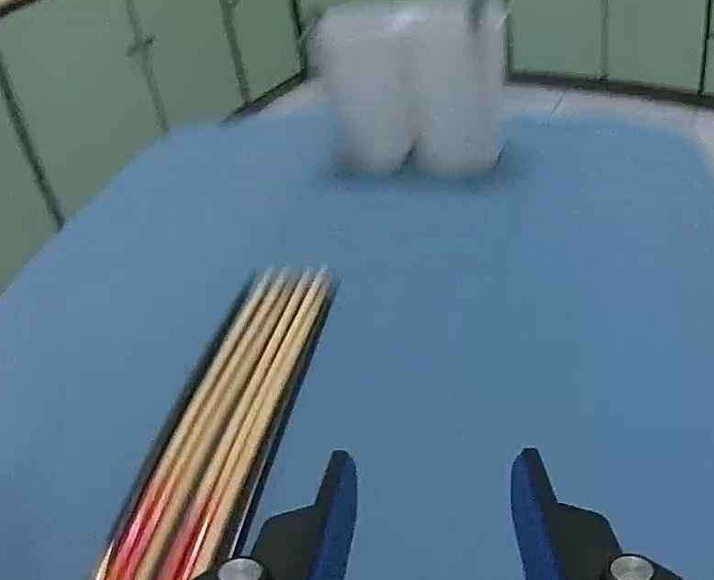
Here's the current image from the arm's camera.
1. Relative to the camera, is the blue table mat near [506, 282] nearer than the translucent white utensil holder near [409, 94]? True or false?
True
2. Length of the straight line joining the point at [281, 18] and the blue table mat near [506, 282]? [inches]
88.0 inches
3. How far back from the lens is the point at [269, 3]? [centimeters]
210.9 centimeters
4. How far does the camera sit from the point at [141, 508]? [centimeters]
24.2 centimeters
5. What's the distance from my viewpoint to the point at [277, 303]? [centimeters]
34.6 centimeters
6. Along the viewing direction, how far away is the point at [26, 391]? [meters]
0.335 meters
